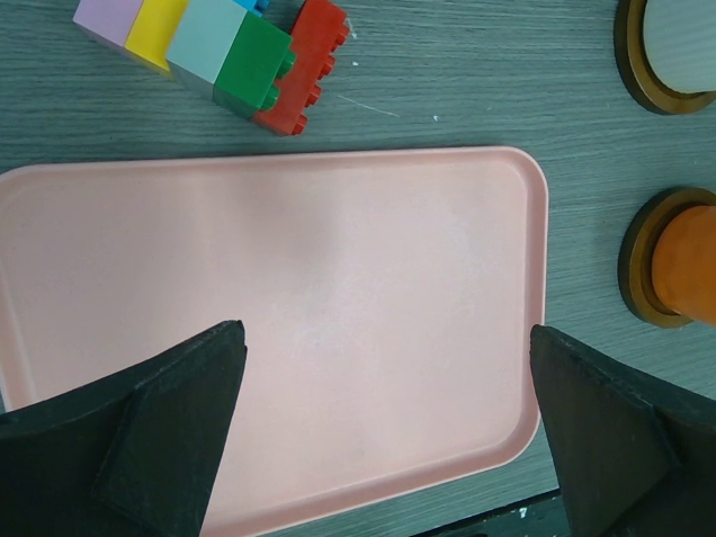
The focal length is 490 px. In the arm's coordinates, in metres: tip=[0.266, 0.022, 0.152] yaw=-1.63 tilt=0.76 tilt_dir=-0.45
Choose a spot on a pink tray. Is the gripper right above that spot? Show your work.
Pink tray: at (368, 252)
Going straight down, the gripper lands at: (306, 263)
Gap right in the image ≈ 0.037 m
Gap up in the image ≈ 0.004 m
Image right, in the arm's axes = (cos(yaw), sin(yaw)) = (cos(-1.63), sin(-1.63)) = (-0.059, -0.998)
Image up, in the arm's axes = (-sin(yaw), cos(yaw)) = (0.998, -0.059)
Move = gap right · image right + gap up · image up = 0.037 · (-0.059, -0.998) + 0.004 · (0.998, -0.059) = (0.002, -0.037) m
Target = tip + move = (0.266, 0.022) + (0.002, -0.037) = (0.268, -0.015) m
Distance to move = √(0.002² + (-0.037)²) = 0.037 m
Lined up (within 0.02 m)? 0.037 ≥ 0.02, so no
